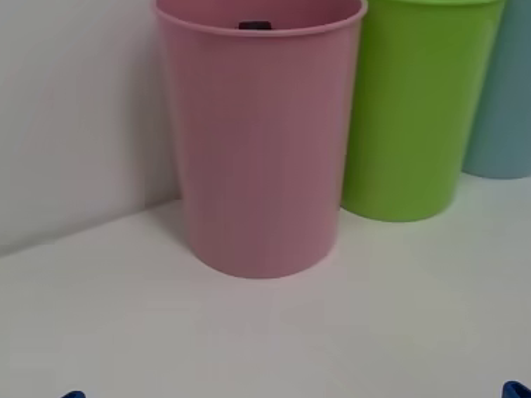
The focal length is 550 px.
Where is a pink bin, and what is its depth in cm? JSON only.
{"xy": [260, 142], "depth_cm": 41.6}
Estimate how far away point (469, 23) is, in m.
0.450
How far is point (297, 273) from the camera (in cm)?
50.9
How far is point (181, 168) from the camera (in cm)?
47.7
